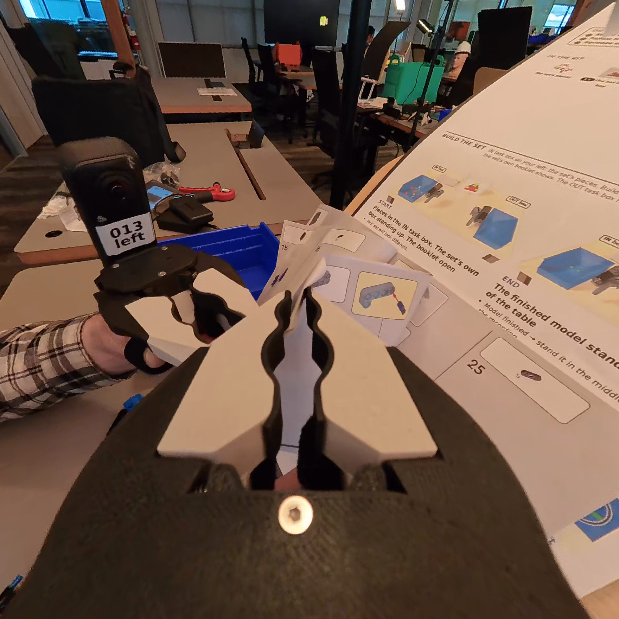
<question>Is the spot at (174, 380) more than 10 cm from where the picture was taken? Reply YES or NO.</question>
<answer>NO</answer>
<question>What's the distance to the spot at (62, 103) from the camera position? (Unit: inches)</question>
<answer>I'd estimate 33.3 in.</answer>
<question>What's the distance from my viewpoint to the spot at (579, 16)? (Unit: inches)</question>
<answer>I'd estimate 195.0 in.</answer>
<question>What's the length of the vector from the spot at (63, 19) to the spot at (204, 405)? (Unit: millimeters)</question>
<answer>The distance is about 8195 mm.</answer>
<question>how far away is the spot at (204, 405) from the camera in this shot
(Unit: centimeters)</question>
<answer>Somewhere near 7.2 cm.</answer>
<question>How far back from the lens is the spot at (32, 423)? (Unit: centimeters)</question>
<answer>The depth is 37.0 cm.</answer>
